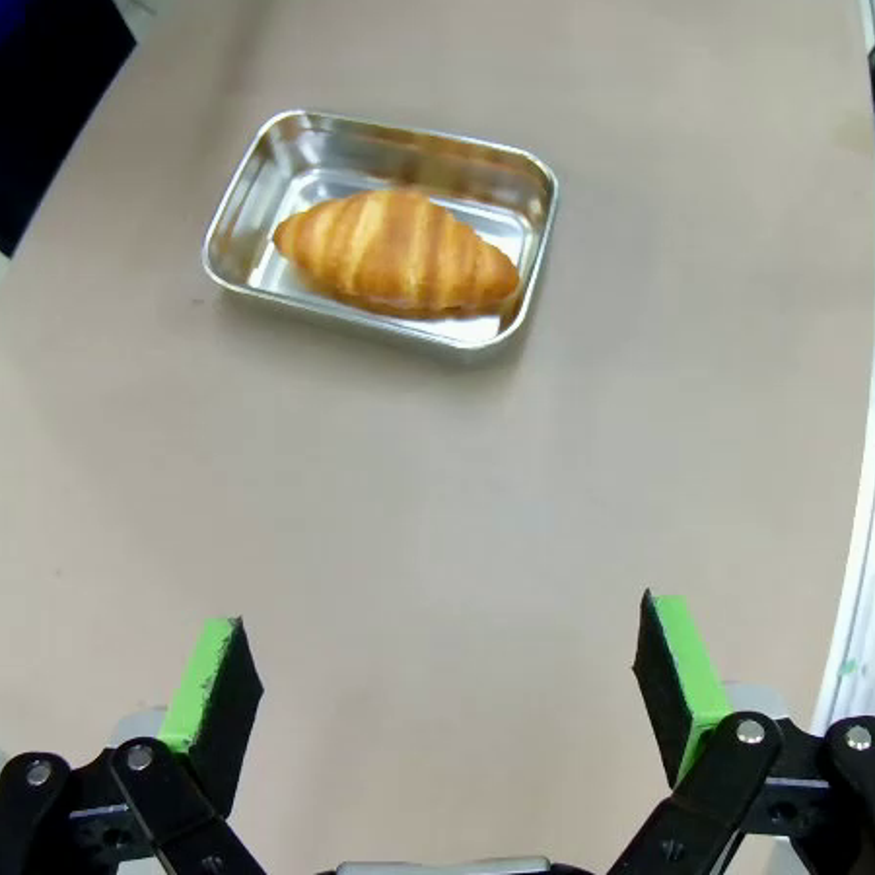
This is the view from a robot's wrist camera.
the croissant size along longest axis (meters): 0.138
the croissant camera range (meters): 0.391
